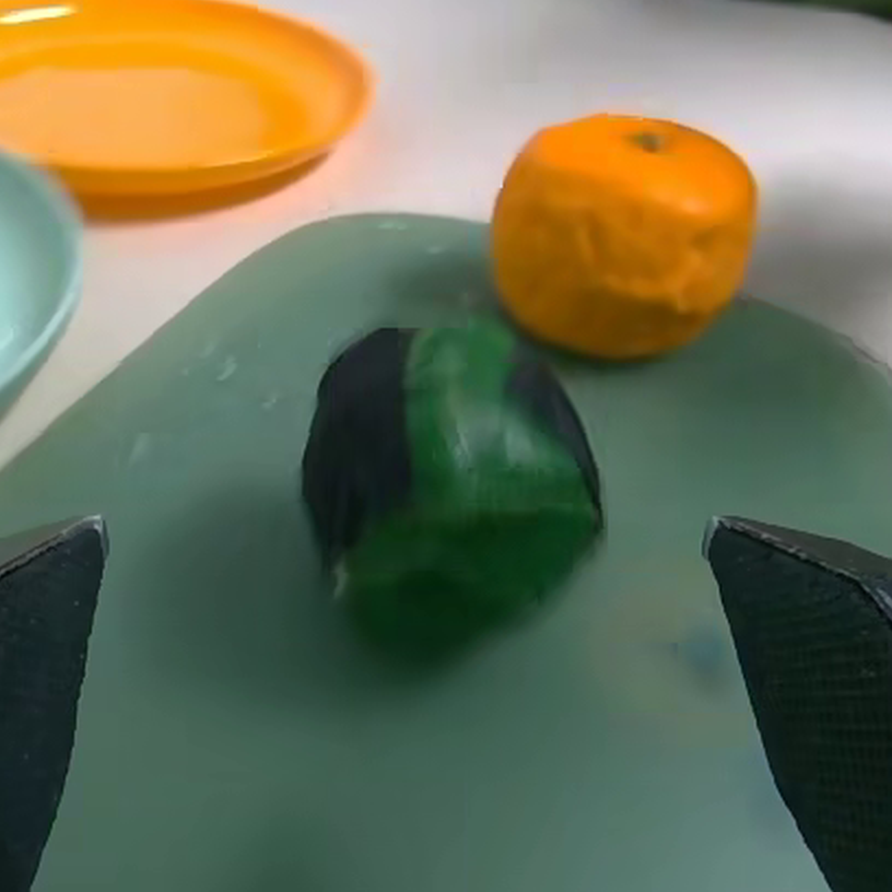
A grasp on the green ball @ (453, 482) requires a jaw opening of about 51 mm.
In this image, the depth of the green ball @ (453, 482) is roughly 137 mm.
